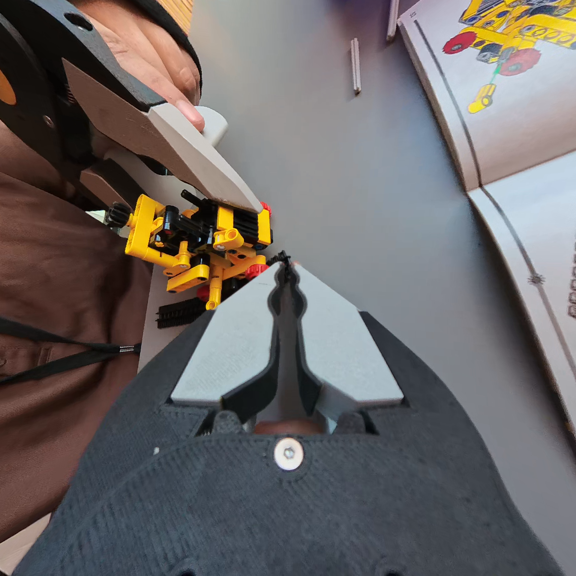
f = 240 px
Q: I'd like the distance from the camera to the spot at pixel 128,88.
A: I'd estimate 0.102 m.
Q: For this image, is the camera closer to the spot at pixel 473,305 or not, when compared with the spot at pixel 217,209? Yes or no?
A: Yes
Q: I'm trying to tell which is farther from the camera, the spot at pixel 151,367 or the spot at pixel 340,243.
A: The spot at pixel 340,243.
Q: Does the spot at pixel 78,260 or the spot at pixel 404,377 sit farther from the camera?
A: The spot at pixel 78,260 sits farther back.
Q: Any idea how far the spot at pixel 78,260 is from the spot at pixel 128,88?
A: That's roughly 0.281 m.
